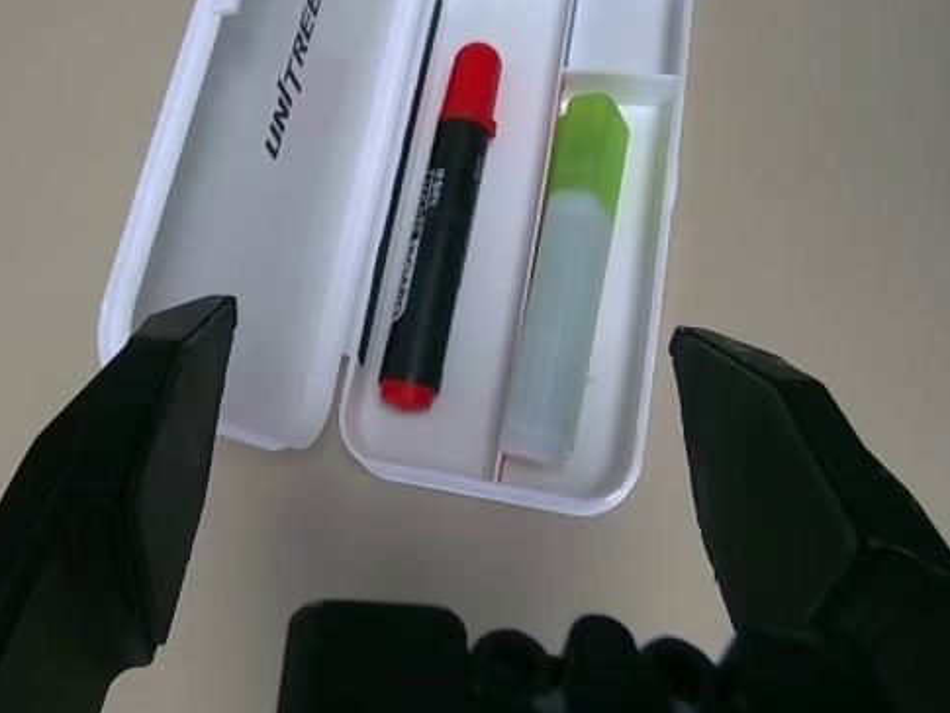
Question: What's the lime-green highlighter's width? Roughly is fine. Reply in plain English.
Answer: Probably around 2cm.

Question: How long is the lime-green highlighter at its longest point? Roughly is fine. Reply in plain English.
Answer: About 11cm, I think.

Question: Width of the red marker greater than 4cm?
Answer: no

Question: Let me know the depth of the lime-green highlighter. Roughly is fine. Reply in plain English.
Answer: 22cm, roughly.

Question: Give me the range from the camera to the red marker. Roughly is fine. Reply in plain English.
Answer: 24cm or so.

